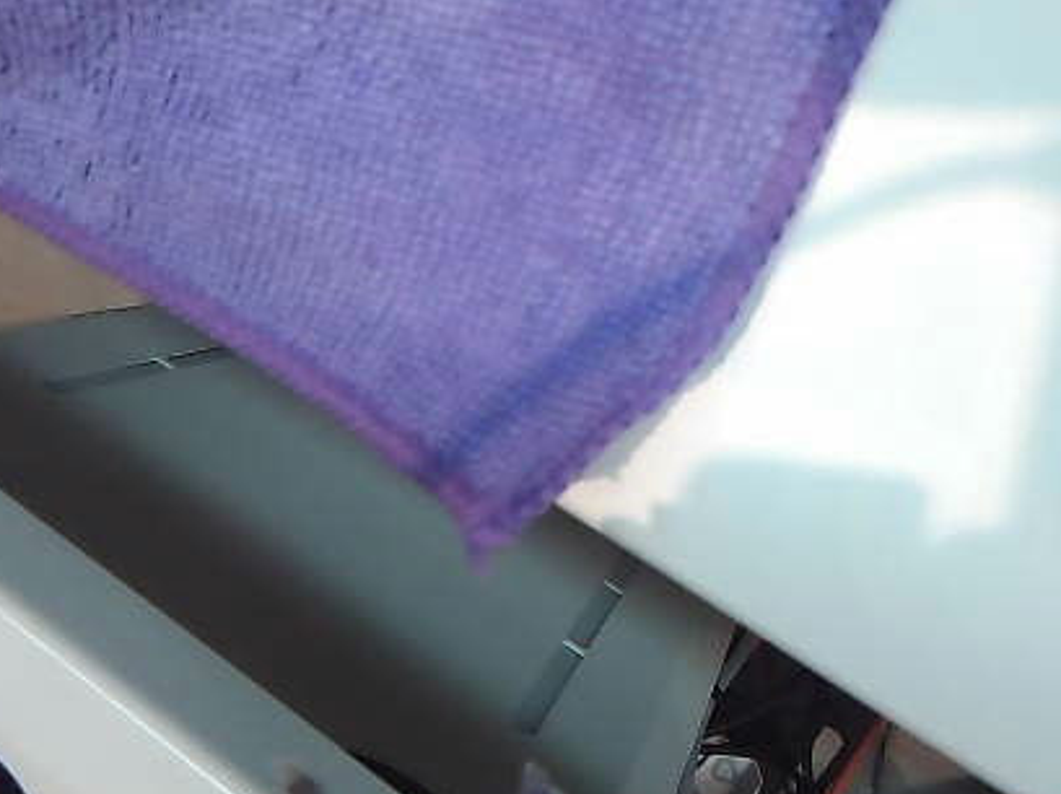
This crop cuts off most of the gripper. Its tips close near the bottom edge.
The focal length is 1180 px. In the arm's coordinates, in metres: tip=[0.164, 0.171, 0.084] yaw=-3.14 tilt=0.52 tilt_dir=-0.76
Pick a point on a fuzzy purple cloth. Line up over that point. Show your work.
Fuzzy purple cloth: at (421, 40)
Where the gripper would land: (652, 536)
Gap right in the image ≈ -0.029 m
Gap up in the image ≈ 0.060 m
Image right, in the arm's axes = (cos(yaw), sin(yaw)) = (cos(-3.14), sin(-3.14)) = (-1.000, -0.002)
Image up, in the arm's axes = (-sin(yaw), cos(yaw)) = (0.002, -1.000)
Move = gap right * image right + gap up * image up = -0.029 * (-1.000, -0.002) + 0.060 * (0.002, -1.000) = (0.029, -0.060) m
Goal = tip + move = (0.164, 0.171) + (0.029, -0.060) = (0.193, 0.111) m
Distance to move = sqrt(0.029^2 + (-0.060)^2) = 0.067 m
Lined up already (within 0.02 m)? 0.067 >= 0.02, so no
